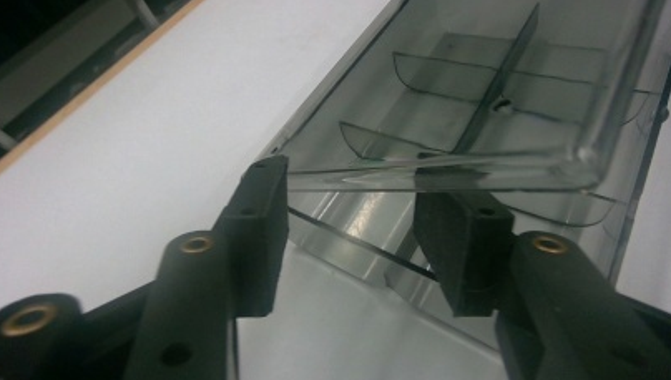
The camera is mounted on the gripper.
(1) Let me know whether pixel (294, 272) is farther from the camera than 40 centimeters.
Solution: No.
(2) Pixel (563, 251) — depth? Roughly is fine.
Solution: 7 centimeters.
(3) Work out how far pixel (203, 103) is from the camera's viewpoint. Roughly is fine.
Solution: 28 centimeters.
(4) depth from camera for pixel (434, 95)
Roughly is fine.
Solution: 21 centimeters.
